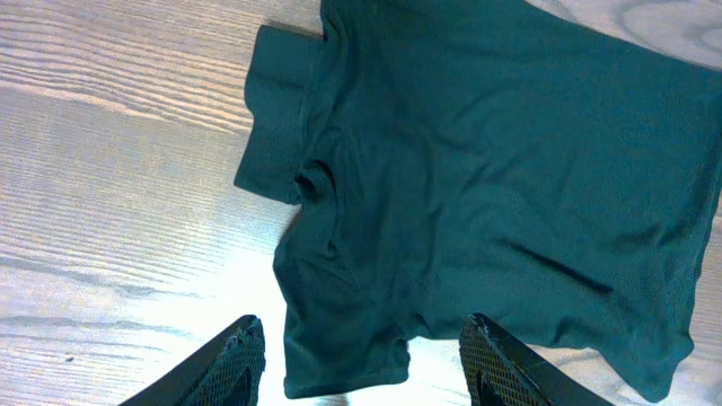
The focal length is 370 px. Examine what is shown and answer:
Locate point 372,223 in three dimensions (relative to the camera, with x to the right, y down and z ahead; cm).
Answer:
(1.2, 2.4, 43.0)

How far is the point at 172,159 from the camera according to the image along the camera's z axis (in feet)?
1.36

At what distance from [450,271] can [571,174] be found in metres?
0.20

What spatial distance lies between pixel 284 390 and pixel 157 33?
1.417 ft

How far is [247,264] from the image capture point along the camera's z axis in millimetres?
424

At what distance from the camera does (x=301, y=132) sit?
1.352 feet

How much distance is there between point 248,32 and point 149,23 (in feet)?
0.36

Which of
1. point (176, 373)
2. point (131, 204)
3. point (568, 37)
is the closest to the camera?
point (176, 373)

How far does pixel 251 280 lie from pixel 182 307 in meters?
0.08

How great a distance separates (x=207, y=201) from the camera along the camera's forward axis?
1.374 feet

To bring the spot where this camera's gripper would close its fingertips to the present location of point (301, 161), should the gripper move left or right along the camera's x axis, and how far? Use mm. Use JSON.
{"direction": "left", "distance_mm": 68}

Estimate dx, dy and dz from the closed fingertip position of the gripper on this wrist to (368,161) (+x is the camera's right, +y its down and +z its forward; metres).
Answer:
(0.007, -0.082, 0.334)

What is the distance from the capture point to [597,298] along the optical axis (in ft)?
1.49

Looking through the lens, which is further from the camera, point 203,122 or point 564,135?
point 564,135

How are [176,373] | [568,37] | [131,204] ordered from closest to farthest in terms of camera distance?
[176,373], [131,204], [568,37]

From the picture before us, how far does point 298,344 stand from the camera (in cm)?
41.5

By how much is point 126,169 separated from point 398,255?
1.067 ft

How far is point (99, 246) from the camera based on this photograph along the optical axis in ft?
1.34

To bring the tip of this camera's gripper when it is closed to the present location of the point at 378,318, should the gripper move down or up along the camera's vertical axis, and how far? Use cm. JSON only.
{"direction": "down", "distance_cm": 10.2}

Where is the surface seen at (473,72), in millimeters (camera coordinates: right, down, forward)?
(134, -158, 443)

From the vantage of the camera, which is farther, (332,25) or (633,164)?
(633,164)

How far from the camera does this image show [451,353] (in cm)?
44.8

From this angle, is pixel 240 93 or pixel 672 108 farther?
pixel 672 108

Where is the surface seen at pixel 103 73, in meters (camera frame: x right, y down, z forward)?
(-0.291, -0.145, 0.407)

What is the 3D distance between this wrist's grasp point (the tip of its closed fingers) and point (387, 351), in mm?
361

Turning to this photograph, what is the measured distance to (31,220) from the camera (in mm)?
402

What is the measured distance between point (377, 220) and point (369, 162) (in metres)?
0.07
